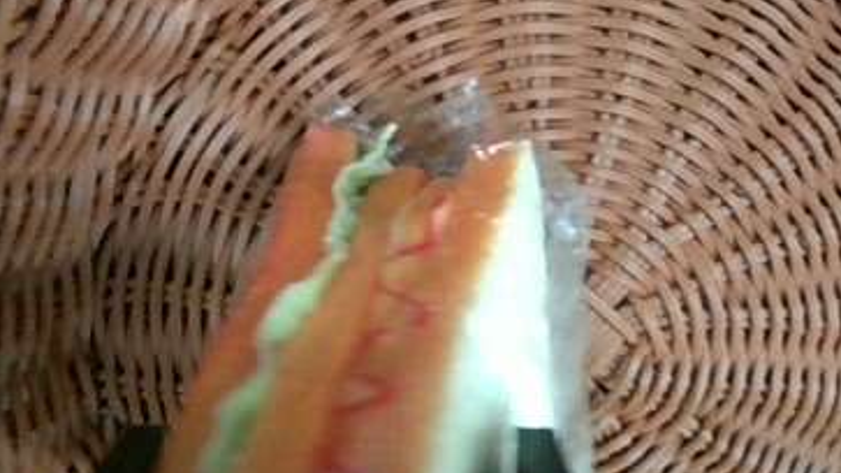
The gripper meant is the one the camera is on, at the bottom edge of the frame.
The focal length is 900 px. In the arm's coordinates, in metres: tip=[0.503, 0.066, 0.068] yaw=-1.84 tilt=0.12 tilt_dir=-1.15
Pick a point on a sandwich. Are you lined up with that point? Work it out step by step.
Sandwich: at (383, 379)
Spot straight below the gripper: (345, 469)
Error right in the image ≈ 0.006 m
Error up in the image ≈ 0.024 m
Image right, in the arm's axes = (cos(yaw), sin(yaw)) = (cos(-1.84), sin(-1.84)) = (-0.266, -0.964)
Image up, in the arm's axes = (-sin(yaw), cos(yaw)) = (0.964, -0.266)
Move = error right * image right + error up * image up = 0.006 * (-0.266, -0.964) + 0.024 * (0.964, -0.266) = (0.022, -0.012) m
Target = tip + move = (0.503, 0.066) + (0.022, -0.012) = (0.525, 0.054) m
Length of the move = sqrt(0.022^2 + (-0.012)^2) = 0.025 m
Lined up (within 0.02 m)? 0.025 >= 0.02, so no
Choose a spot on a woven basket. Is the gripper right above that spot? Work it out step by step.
Woven basket: at (777, 75)
Spot straight below the gripper: (345, 469)
Error right in the image ≈ 0.105 m
Error up in the image ≈ 0.073 m
Image right, in the arm's axes = (cos(yaw), sin(yaw)) = (cos(-1.84), sin(-1.84)) = (-0.266, -0.964)
Image up, in the arm's axes = (-sin(yaw), cos(yaw)) = (0.964, -0.266)
Move = error right * image right + error up * image up = 0.105 * (-0.266, -0.964) + 0.073 * (0.964, -0.266) = (0.042, -0.121) m
Target = tip + move = (0.503, 0.066) + (0.042, -0.121) = (0.545, -0.055) m
Length of the move = sqrt(0.042^2 + (-0.121)^2) = 0.128 m
Lined up (within 0.02 m)? 0.128 >= 0.02, so no
